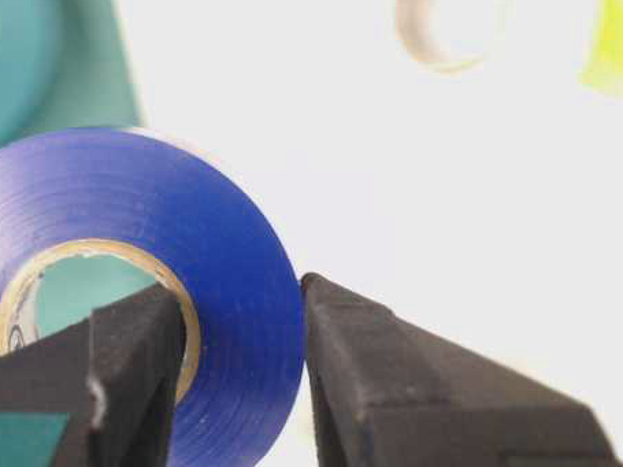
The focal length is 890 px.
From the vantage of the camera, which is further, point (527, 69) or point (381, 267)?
point (381, 267)

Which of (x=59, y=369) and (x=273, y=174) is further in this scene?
(x=273, y=174)

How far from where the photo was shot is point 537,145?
28.2 cm

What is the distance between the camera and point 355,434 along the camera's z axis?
10.0cm

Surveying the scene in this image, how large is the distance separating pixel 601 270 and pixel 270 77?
11.9 cm

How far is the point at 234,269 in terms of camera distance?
148 millimetres

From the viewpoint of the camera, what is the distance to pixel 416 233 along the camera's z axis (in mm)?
271

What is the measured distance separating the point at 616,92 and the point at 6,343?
208 millimetres

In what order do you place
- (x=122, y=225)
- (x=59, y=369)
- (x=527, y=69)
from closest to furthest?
1. (x=59, y=369)
2. (x=122, y=225)
3. (x=527, y=69)

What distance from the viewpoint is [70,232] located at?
0.142m

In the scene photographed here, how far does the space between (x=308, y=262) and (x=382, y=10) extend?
0.074 meters

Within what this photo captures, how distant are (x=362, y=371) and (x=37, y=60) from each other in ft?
0.545

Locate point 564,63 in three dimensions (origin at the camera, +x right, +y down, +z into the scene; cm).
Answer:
(6.8, -4.5, 24.5)

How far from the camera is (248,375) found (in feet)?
0.496

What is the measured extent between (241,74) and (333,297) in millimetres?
139

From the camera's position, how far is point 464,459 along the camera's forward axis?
0.265ft

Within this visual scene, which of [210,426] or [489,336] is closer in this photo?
[210,426]

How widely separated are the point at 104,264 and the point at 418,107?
3.87 inches

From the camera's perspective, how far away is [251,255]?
0.487 ft

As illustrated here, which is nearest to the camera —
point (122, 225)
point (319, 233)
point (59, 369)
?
point (59, 369)

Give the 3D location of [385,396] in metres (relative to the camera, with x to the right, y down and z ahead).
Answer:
(0.008, 0.017, 0.095)

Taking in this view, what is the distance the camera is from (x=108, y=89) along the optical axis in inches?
10.08

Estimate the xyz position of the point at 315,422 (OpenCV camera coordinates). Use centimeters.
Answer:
(0.1, 2.9, 13.4)
